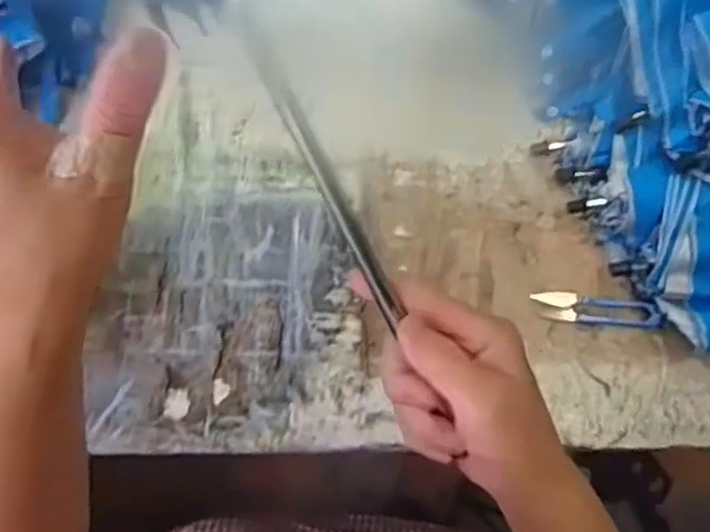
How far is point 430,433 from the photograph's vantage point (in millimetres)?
344

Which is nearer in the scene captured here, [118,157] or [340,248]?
[118,157]

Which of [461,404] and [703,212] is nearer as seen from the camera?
[461,404]

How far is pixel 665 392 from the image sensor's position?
624mm

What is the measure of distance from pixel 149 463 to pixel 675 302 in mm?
769

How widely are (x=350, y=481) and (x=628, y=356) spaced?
2.380 feet

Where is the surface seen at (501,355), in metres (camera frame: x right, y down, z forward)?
(0.069, 0.042, 0.321)

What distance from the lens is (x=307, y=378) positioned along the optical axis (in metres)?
0.622

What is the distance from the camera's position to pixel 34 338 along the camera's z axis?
25.7 centimetres

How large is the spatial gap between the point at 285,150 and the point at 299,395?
0.782ft

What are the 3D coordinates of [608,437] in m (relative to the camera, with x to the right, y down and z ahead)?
(0.228, 0.154, 0.609)

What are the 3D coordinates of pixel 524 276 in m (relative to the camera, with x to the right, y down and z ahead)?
(0.161, 0.010, 0.646)

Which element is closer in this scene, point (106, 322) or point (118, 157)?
point (118, 157)

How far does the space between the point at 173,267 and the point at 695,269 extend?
479 mm

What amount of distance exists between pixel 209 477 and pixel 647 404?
73.9 centimetres

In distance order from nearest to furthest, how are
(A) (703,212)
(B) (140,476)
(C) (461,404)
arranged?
1. (C) (461,404)
2. (A) (703,212)
3. (B) (140,476)

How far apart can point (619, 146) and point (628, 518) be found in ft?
3.125

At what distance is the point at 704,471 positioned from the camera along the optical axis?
1.307 meters

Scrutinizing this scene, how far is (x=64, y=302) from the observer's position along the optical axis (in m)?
0.256

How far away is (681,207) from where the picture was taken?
0.608 meters

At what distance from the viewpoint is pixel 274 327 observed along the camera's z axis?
63.0 centimetres

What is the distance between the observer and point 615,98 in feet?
2.102

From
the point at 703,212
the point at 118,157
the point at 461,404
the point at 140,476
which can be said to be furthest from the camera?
the point at 140,476
